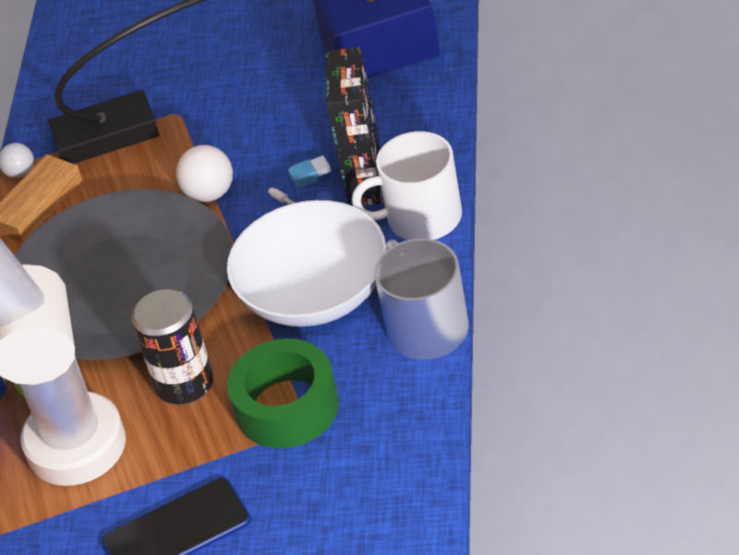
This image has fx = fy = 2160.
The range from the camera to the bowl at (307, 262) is 2.47 meters.
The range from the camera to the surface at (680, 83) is 3.74 meters.
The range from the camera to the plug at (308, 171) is 2.56 meters.
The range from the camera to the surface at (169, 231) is 2.53 meters.
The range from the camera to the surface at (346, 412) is 2.31 meters.
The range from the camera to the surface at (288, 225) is 2.47 meters.
